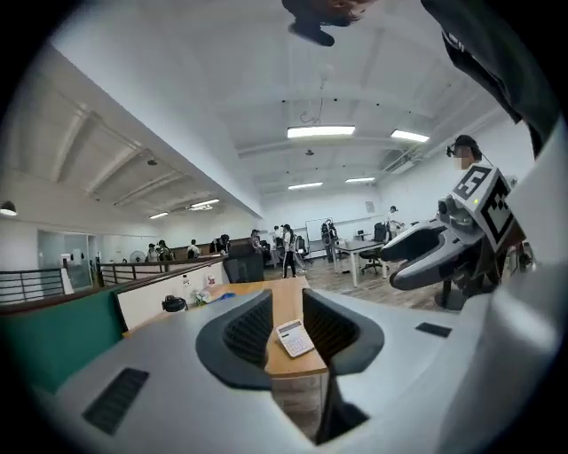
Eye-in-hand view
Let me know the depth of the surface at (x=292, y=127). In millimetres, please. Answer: Approx. 1828 millimetres
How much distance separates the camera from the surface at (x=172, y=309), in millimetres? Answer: Approx. 390 millimetres
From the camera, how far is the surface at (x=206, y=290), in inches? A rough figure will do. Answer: Approx. 43 inches
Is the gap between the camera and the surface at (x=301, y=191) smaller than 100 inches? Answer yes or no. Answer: No
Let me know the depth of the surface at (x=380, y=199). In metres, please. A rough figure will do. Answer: Approx. 5.32 metres
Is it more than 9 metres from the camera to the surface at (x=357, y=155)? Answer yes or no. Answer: No
